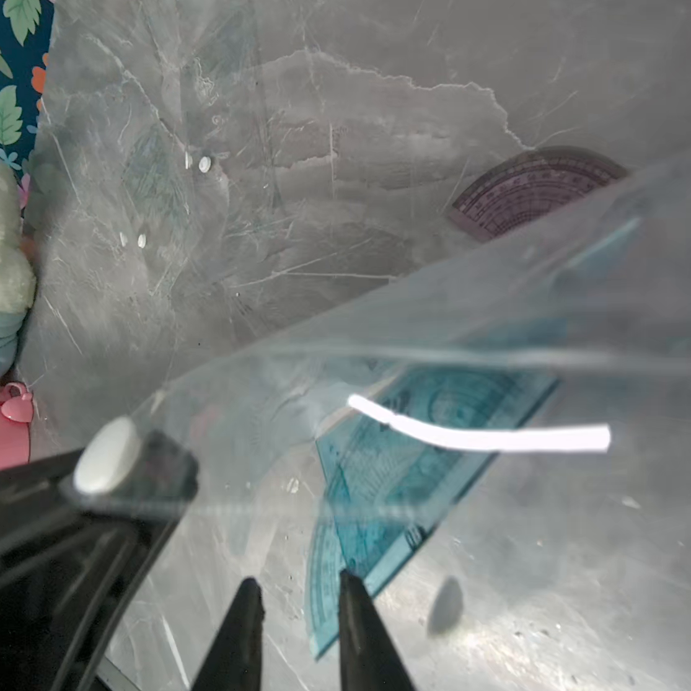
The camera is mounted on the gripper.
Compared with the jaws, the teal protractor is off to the right.
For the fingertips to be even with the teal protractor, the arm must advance 5 in.
